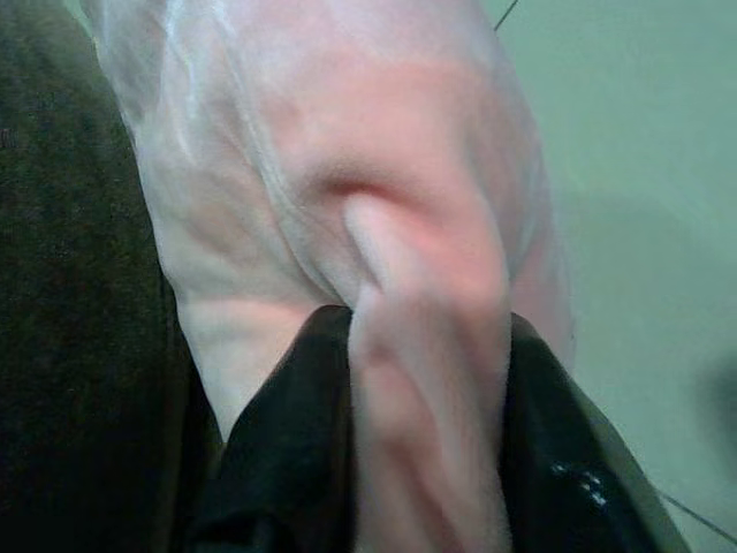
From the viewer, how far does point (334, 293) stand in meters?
0.086

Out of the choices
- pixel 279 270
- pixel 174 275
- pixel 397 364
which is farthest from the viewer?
pixel 174 275

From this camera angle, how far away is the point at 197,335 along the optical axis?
14.0cm

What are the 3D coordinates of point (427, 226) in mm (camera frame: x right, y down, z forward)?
(8, -8, 70)

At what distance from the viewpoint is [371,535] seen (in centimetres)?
6.4

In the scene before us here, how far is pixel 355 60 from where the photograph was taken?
81mm

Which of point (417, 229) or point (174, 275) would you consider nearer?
point (417, 229)

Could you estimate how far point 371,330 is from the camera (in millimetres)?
67

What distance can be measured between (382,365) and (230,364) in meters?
0.074

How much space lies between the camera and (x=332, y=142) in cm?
7.6

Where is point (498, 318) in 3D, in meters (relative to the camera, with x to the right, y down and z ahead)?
(0.018, 0.006, 0.068)

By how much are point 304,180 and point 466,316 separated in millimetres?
36

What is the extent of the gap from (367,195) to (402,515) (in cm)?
4.7

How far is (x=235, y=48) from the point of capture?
0.098 meters

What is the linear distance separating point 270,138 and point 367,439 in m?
0.055

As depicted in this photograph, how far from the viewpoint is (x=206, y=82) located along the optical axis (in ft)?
0.359

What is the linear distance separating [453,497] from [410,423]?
0.011 metres

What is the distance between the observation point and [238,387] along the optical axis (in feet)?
0.407

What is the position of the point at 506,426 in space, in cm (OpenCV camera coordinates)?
(1.9, 2.2, 6.8)

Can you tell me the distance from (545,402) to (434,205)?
0.104 ft

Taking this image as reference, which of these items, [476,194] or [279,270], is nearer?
[476,194]

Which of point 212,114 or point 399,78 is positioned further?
point 212,114

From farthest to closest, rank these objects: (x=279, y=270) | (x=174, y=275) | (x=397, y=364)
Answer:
(x=174, y=275)
(x=279, y=270)
(x=397, y=364)
